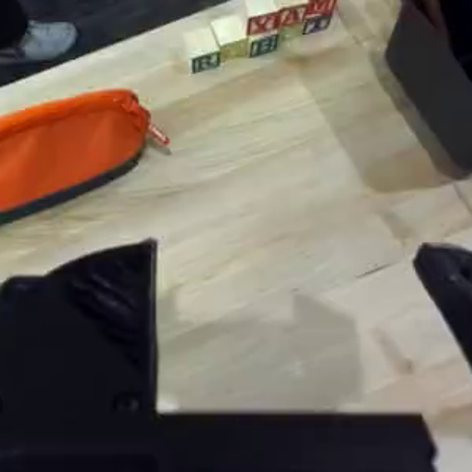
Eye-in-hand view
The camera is 51.3 centimetres above the table.
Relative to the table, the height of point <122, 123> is 6.6 centimetres.
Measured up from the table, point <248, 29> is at 4.1 centimetres.
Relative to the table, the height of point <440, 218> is 0.0 centimetres.
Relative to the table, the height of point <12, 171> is 6.3 centimetres.
